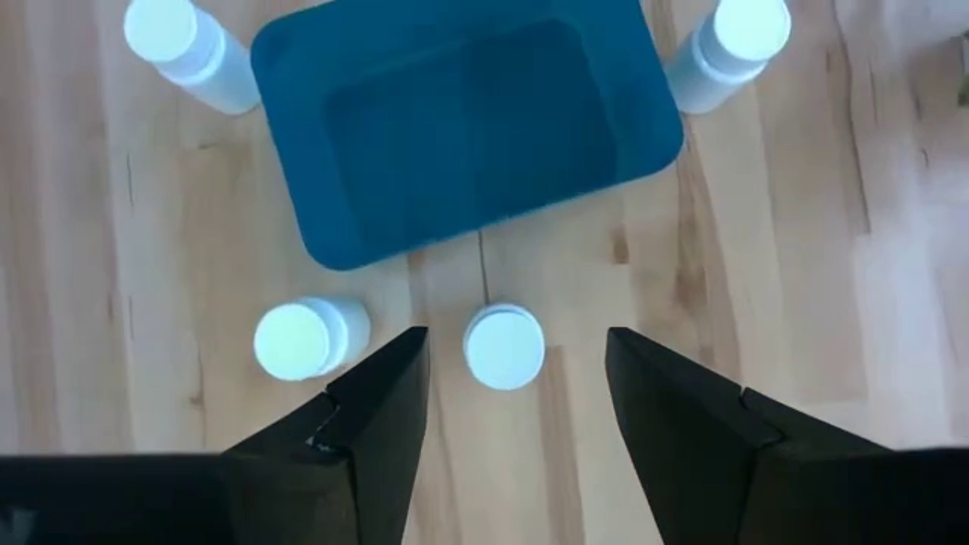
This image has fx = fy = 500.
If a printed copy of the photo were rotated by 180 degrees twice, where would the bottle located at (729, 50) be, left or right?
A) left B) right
B
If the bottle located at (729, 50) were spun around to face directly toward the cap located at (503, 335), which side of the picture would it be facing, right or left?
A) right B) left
B
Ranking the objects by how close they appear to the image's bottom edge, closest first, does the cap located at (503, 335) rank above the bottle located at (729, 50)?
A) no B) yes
B
